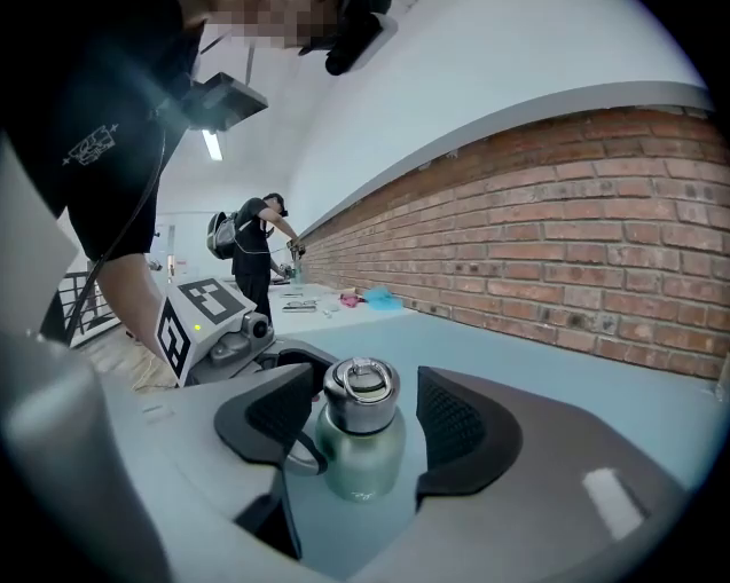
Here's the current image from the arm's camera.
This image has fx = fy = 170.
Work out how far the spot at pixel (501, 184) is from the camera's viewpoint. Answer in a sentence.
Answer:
Relative to the camera, the spot at pixel (501, 184) sits at a depth of 41.8 centimetres.
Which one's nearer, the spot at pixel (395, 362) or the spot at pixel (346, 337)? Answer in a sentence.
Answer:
In the depth comparison of the spot at pixel (395, 362) and the spot at pixel (346, 337), the closer one is the spot at pixel (395, 362).
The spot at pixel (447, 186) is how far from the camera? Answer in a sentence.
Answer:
The distance from the camera to the spot at pixel (447, 186) is 58.2 centimetres.
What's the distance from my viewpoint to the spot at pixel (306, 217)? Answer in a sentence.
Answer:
In this image, the depth of the spot at pixel (306, 217) is roughly 189.0 centimetres.
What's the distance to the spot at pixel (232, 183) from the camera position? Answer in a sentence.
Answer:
The camera is separated from the spot at pixel (232, 183) by 272.9 centimetres.
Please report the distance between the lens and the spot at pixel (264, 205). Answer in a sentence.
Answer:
From the viewpoint of this photo, the spot at pixel (264, 205) is 106.1 centimetres away.
